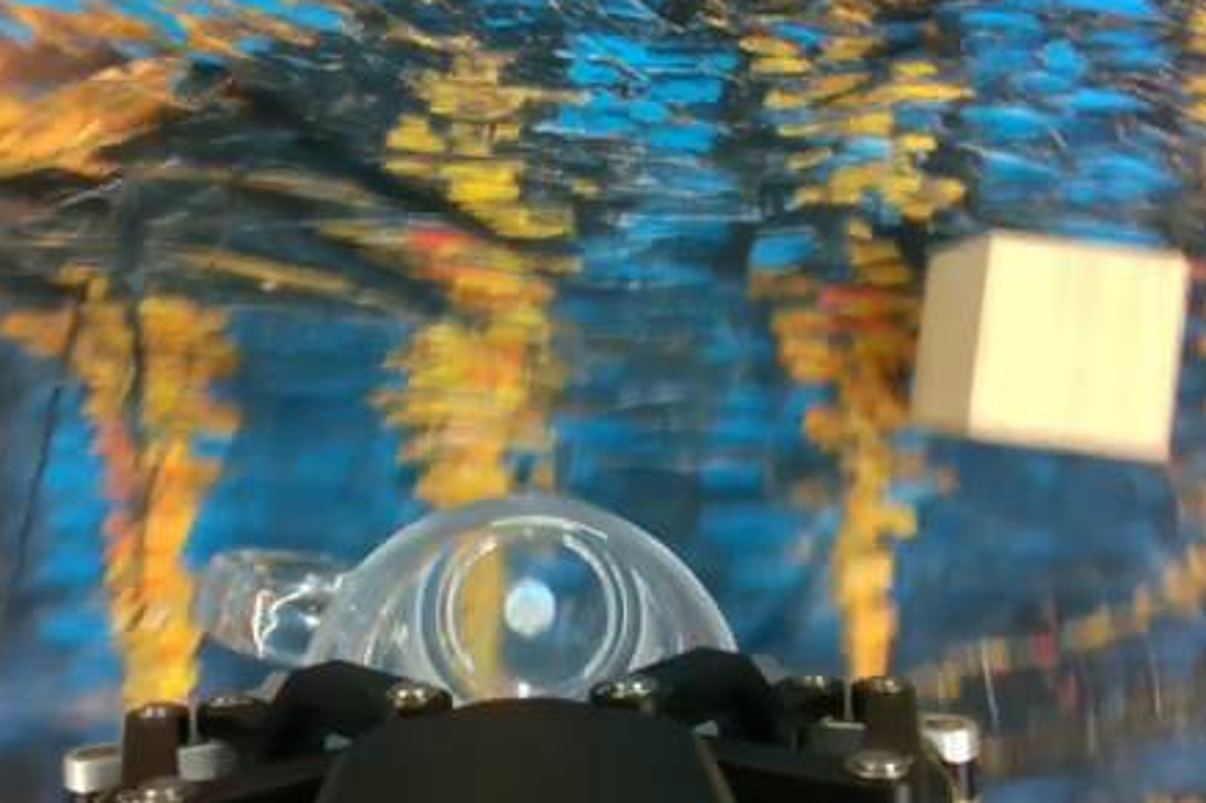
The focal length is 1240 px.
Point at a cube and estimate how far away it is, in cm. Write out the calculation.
Pixel: (1055, 315)
Endpoints: (1037, 445), (1063, 242)
Apparent span = sqrt((1063 - 1037)**2 + (445 - 242)**2) = 205 px
Real span ~ 6.1 cm
Depth = focal length * real span / apparent span = 1240 * 6.1 / 205 = 36.9 cm
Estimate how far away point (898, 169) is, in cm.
42.7
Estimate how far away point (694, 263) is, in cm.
43.1
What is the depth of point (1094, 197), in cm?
42.9
